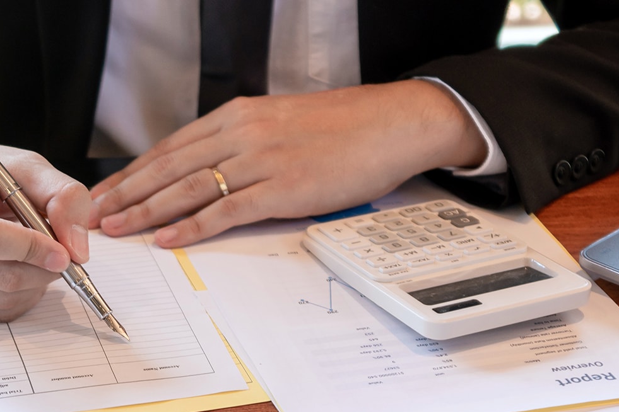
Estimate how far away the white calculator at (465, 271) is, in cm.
71.1
